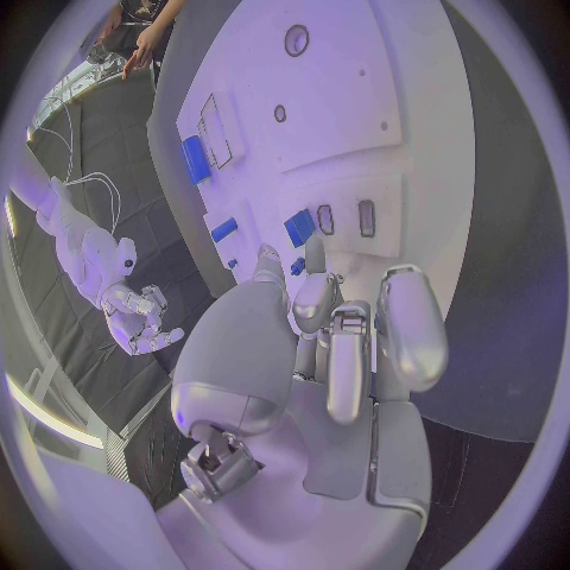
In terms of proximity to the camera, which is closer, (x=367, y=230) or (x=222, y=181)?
(x=367, y=230)

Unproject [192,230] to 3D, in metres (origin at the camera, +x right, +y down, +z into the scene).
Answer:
(-0.282, -0.131, 0.427)

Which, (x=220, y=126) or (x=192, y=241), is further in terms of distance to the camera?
(x=192, y=241)

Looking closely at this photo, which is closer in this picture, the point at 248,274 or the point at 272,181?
the point at 272,181

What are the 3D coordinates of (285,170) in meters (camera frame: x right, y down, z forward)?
(-0.001, -0.085, 0.135)

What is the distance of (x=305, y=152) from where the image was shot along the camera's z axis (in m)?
0.114

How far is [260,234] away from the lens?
215 mm

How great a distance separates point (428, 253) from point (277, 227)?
0.510 feet

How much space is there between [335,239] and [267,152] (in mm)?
97

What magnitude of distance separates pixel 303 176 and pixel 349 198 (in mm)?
47

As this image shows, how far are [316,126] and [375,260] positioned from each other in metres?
0.099

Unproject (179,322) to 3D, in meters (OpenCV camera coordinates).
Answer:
(-0.772, 0.215, 1.006)

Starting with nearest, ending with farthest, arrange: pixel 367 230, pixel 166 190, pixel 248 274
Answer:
pixel 367 230 → pixel 248 274 → pixel 166 190

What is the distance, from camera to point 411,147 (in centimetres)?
6.9

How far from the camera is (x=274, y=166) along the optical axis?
14.3 centimetres

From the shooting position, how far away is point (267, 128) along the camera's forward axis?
0.402 feet

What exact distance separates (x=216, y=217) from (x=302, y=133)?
0.201 meters

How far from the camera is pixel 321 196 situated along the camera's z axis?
127mm

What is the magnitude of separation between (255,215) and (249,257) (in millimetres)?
59

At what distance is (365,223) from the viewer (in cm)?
11.2

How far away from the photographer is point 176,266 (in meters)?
0.933

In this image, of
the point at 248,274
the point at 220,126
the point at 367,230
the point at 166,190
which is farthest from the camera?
the point at 166,190

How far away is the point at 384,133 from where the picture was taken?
7.2 cm
